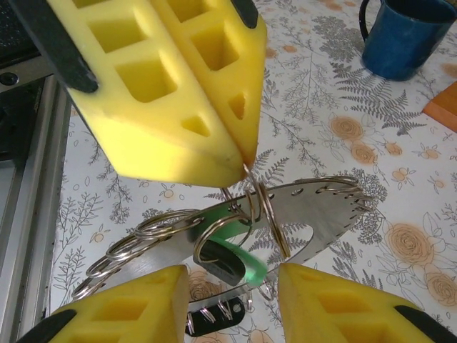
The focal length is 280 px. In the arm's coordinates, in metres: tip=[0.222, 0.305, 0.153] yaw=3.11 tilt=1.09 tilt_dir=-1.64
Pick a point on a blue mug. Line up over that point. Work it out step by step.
Blue mug: at (410, 28)
Where the gripper would land: (220, 334)
Error right in the image ≈ 0.224 m
Error up in the image ≈ 0.307 m
Image right, in the arm's axes = (cos(yaw), sin(yaw)) = (cos(3.11), sin(3.11)) = (-1.000, 0.032)
Image up, in the arm's axes = (-sin(yaw), cos(yaw)) = (-0.032, -1.000)
Move = error right * image right + error up * image up = 0.224 * (-1.000, 0.032) + 0.307 * (-0.032, -1.000) = (-0.234, -0.300) m
Goal = tip + move = (0.222, 0.305) + (-0.234, -0.300) = (-0.012, 0.005) m
Distance to move = sqrt((-0.234)^2 + (-0.300)^2) = 0.380 m
Already lined up (within 0.02 m)? 0.380 >= 0.02, so no
